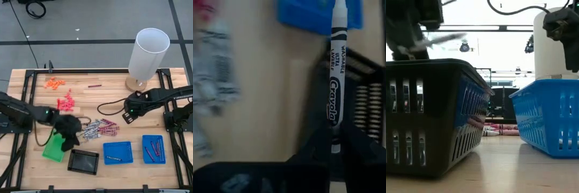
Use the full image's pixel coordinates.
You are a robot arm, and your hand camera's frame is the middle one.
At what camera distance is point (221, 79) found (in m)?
0.196

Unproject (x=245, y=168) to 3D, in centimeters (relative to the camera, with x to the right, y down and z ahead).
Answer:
(-0.8, 1.4, 3.6)

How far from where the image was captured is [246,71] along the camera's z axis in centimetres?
21.4

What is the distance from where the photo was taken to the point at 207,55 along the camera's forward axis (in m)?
0.196

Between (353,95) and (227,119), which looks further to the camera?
(353,95)

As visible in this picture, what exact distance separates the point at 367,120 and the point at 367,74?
0.070 metres

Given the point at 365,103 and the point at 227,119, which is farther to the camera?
the point at 365,103

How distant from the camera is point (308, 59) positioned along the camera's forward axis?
250 millimetres

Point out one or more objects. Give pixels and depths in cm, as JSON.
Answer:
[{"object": "grey-white crayon", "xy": [337, 64], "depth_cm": 8.7}]

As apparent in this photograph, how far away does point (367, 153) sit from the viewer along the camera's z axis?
60 mm

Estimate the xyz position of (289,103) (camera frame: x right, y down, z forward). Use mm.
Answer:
(1, 9, 228)

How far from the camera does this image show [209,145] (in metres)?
0.188

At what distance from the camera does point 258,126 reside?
8.21 inches

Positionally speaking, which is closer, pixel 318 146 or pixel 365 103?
pixel 318 146

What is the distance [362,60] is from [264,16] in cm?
14.2

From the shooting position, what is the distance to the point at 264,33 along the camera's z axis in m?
0.231

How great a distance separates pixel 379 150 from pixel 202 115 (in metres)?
0.175

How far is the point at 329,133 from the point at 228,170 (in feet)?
0.179
